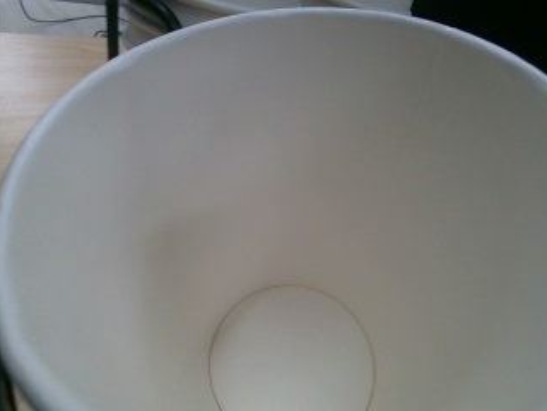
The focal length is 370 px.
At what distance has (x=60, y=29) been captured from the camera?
1.857m

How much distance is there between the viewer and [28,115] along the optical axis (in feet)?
0.895

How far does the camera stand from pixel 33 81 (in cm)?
31.1

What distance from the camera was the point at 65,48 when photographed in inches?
14.81

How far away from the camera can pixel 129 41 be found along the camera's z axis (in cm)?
17.2

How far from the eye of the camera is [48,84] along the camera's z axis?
1.032ft

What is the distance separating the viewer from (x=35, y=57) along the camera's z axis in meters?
0.343
